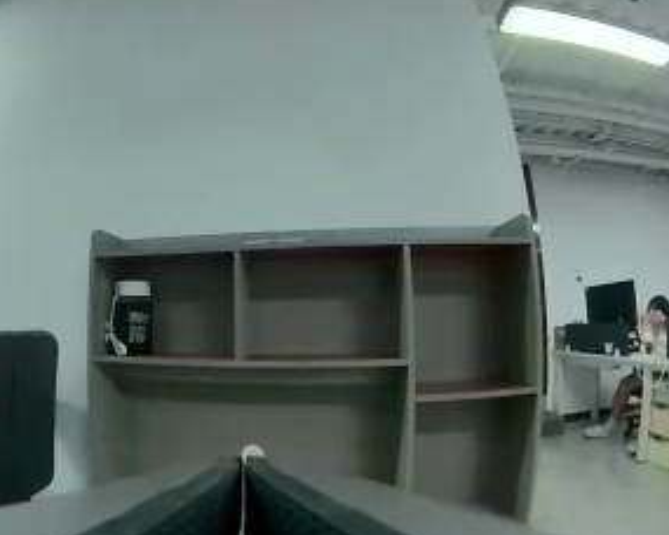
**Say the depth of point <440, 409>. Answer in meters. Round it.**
The distance from the camera to point <440, 409> is 0.75 meters.

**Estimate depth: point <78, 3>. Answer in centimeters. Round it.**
The camera sees point <78, 3> at a depth of 86 centimeters.

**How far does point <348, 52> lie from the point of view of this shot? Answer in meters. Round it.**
From the viewpoint of this photo, point <348, 52> is 0.87 meters away.

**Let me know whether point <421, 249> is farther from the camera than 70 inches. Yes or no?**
no

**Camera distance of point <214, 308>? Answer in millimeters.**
Seen from the camera, point <214, 308> lies at a depth of 740 millimeters.

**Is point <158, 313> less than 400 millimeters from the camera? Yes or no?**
no

